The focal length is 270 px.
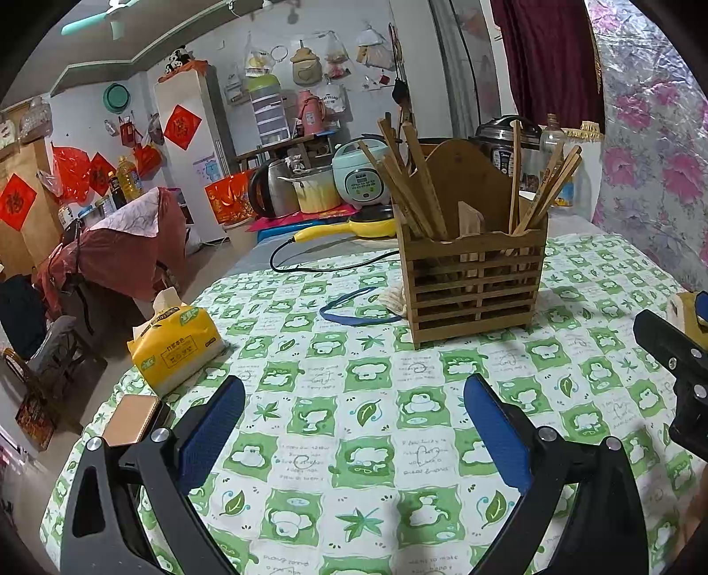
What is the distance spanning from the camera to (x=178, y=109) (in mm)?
1496

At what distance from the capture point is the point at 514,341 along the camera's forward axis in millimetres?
250

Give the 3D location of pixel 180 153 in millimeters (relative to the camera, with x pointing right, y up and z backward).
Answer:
(-1531, 1301, -1762)

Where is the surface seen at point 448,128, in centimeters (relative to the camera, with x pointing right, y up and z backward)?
(74.5, 138.2, -177.0)

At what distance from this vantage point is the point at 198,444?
0.063 metres

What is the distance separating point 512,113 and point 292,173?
972mm

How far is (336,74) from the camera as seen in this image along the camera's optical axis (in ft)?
5.443

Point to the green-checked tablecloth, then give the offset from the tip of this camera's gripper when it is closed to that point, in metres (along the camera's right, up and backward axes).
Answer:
(376, 465), offset (0.016, -0.085, -0.043)

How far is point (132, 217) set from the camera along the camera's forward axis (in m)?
1.093

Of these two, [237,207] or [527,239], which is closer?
[527,239]

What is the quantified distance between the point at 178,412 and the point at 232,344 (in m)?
0.121

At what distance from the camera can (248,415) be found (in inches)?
9.04

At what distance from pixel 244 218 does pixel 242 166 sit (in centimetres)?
57.0

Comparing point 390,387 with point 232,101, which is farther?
point 232,101

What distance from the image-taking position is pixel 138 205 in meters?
1.143

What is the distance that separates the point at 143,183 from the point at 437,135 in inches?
110.92

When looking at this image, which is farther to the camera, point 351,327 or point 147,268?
point 147,268

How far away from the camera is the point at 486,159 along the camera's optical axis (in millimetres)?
225
